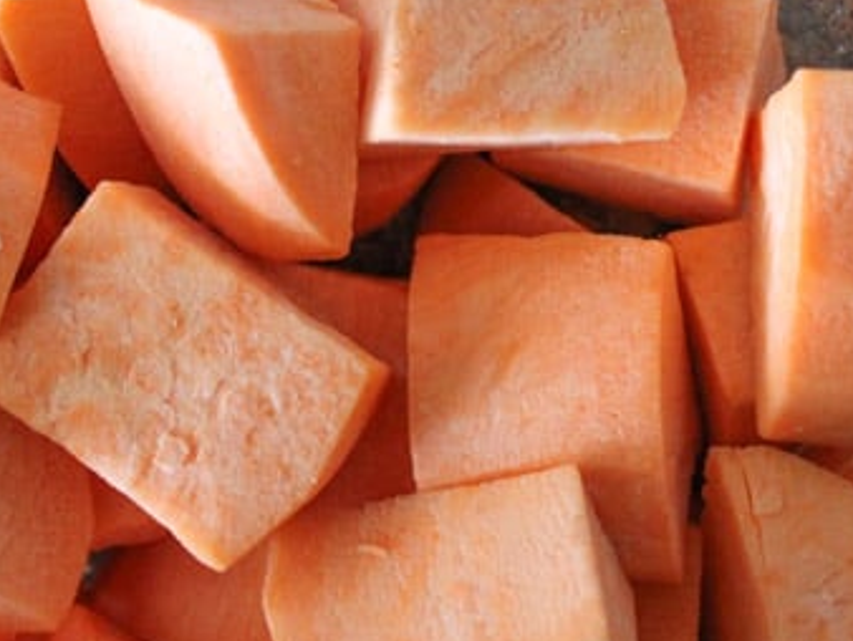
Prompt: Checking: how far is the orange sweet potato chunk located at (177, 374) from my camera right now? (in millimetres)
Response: approx. 250 mm

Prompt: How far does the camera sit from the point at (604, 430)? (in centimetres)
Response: approx. 25.4 cm

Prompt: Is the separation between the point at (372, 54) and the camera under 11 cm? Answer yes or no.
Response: no

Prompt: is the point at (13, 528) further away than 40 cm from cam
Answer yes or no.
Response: no

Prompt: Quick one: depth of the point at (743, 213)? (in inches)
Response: approx. 10.7 in

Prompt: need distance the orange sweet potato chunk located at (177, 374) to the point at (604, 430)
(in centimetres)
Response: approx. 4.7 cm

